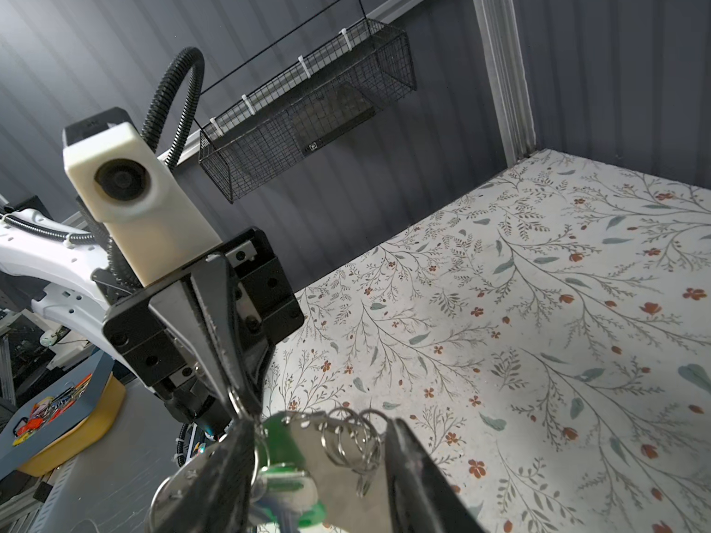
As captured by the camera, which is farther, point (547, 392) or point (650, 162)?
point (650, 162)

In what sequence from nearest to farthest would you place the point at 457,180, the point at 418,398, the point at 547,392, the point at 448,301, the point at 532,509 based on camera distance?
the point at 532,509
the point at 547,392
the point at 418,398
the point at 448,301
the point at 457,180

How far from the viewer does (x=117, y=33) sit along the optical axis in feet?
1.583

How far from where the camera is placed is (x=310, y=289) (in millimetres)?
720

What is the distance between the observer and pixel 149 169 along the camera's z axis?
13.1 centimetres

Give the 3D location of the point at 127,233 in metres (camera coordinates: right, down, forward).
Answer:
(-0.117, -0.016, 0.146)

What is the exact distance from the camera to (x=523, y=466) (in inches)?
12.90

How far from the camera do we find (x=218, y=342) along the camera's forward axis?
0.130 m

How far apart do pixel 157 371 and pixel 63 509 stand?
678 mm

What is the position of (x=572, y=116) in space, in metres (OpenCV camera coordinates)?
(0.400, -0.264, 0.627)

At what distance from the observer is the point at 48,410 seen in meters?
0.685

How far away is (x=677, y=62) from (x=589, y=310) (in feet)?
1.062

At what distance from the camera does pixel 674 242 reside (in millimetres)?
433

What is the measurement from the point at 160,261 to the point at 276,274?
6.8cm

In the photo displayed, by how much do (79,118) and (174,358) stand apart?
618 millimetres

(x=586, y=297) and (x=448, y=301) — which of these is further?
(x=448, y=301)

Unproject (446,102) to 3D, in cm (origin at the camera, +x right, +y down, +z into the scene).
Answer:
(19.3, -33.7, 69.7)

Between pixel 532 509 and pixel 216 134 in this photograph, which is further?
pixel 216 134

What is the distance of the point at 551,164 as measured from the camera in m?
0.657

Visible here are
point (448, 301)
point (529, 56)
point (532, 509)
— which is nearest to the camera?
point (532, 509)

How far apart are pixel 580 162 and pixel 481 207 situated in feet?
0.591

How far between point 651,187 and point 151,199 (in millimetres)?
651

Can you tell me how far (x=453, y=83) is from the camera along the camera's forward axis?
0.684m
